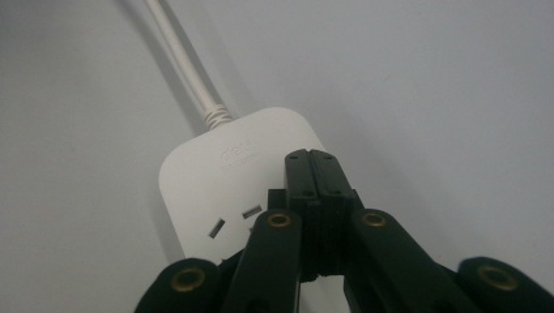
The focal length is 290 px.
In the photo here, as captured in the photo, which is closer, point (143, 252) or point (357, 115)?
point (143, 252)

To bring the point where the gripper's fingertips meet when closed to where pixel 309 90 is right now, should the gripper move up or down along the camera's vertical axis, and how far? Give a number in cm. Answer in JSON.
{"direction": "up", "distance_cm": 4.6}

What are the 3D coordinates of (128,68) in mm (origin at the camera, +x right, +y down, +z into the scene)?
(-89, -53, 170)

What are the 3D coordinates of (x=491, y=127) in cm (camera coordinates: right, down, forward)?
(12.6, -1.7, 16.5)

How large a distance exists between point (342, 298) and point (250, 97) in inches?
4.49

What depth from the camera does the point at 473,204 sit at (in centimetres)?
14.7

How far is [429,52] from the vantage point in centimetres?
18.6

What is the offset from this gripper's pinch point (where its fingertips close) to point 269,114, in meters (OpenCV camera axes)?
(-0.012, -0.025, 0.013)

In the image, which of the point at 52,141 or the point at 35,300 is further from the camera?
the point at 52,141

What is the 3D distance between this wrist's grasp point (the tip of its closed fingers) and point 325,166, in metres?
0.026

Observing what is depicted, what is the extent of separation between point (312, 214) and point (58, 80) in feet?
0.576

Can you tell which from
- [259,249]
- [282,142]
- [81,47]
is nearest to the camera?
[259,249]

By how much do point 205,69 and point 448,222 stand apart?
158mm

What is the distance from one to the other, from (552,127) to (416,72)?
84 millimetres

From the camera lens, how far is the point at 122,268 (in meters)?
0.127

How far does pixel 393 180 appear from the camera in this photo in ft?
0.491

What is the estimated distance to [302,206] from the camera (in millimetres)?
74

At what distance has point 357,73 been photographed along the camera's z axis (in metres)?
0.176

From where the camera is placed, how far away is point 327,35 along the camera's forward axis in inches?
7.38

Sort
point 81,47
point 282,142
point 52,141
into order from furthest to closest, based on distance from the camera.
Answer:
1. point 81,47
2. point 52,141
3. point 282,142

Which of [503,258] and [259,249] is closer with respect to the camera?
[259,249]

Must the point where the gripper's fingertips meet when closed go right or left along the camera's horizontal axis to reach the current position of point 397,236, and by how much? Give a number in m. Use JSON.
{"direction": "right", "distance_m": 0.019}

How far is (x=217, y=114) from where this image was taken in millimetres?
136

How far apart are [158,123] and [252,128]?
0.214ft

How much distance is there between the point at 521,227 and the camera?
0.143 m

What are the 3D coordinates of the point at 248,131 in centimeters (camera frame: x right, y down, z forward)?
(-1.2, -1.1, 12.2)
